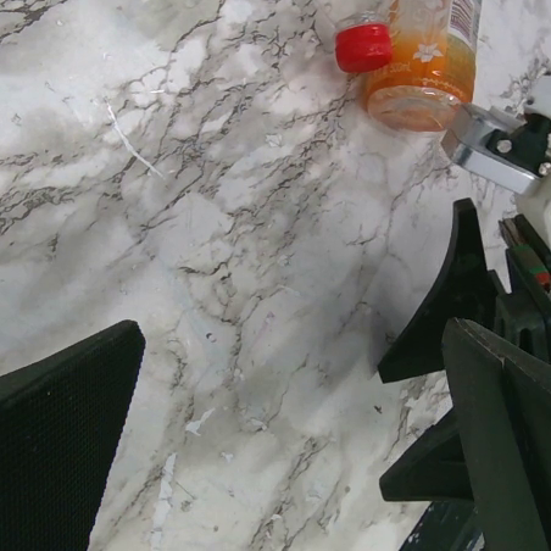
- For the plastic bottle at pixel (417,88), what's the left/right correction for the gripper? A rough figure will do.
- I'd say 7 cm right.
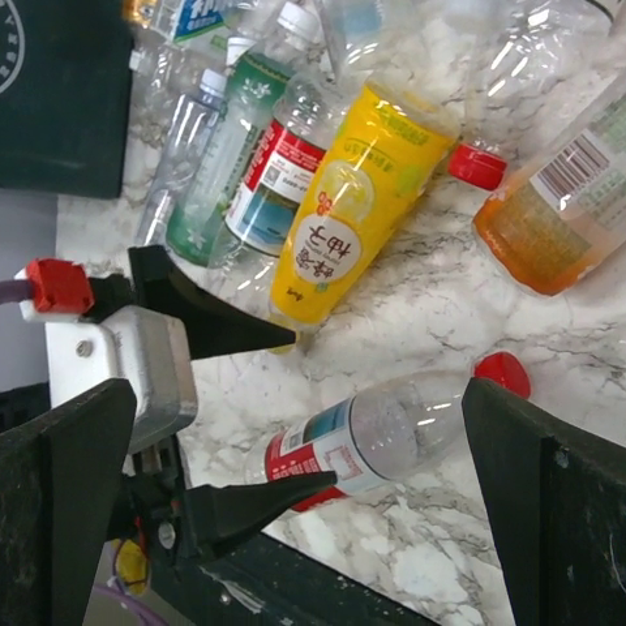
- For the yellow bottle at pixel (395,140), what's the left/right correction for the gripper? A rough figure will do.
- I'd say 5 cm right.
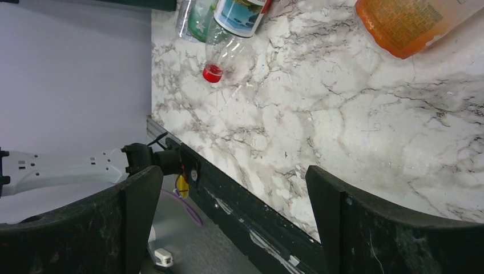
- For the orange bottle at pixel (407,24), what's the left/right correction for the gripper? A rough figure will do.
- I'd say 12 cm right.
